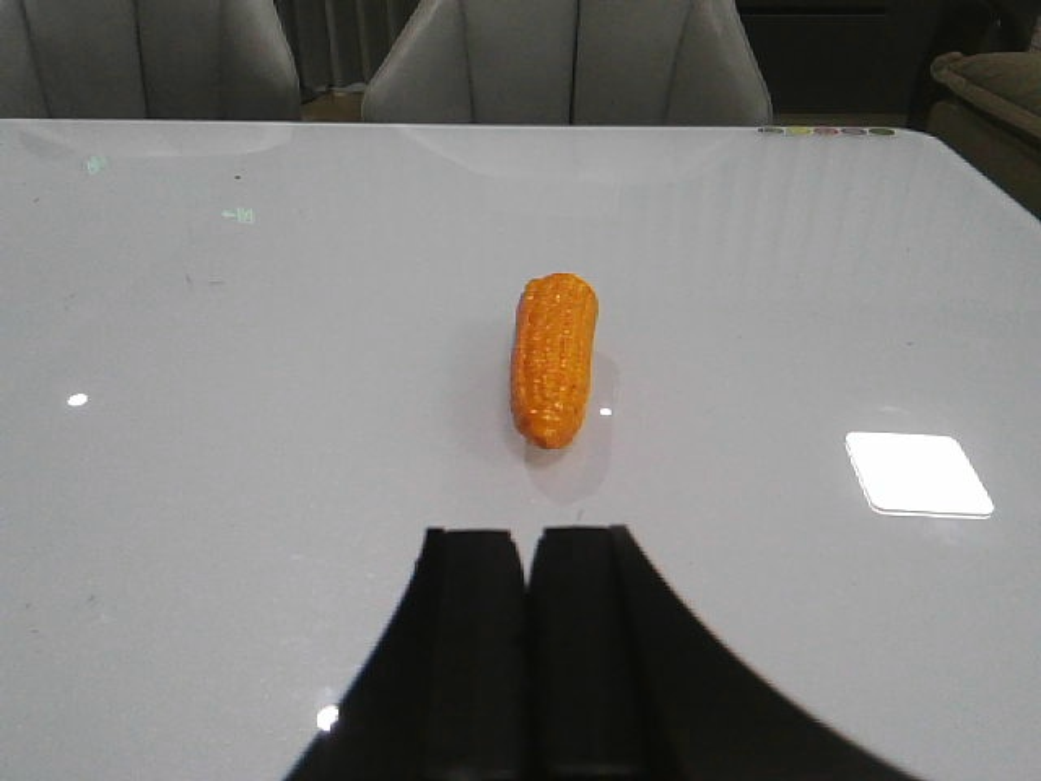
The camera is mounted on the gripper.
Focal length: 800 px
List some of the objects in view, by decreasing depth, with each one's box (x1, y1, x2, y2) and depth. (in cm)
- gray chair: [926, 52, 1041, 218], 140.5 cm
- brown cushion: [930, 52, 1041, 142], 138.5 cm
- gray chair: [0, 0, 299, 120], 115.7 cm
- gray chair: [363, 0, 771, 125], 101.7 cm
- orange toy vegetable: [511, 273, 599, 449], 42.5 cm

